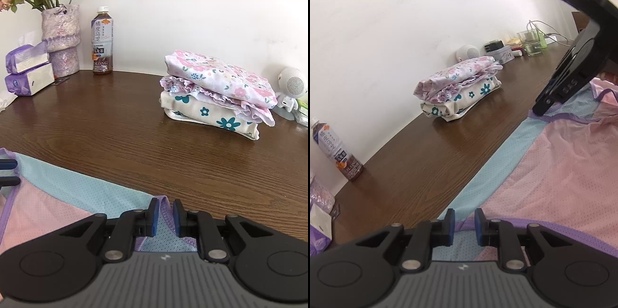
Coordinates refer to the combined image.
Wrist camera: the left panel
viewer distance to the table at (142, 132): 266 millimetres.
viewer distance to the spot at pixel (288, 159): 238 millimetres.
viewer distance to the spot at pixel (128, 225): 80 millimetres.
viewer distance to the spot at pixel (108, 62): 458 millimetres.
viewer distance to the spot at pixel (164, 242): 144 millimetres.
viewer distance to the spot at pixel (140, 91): 379 millimetres.
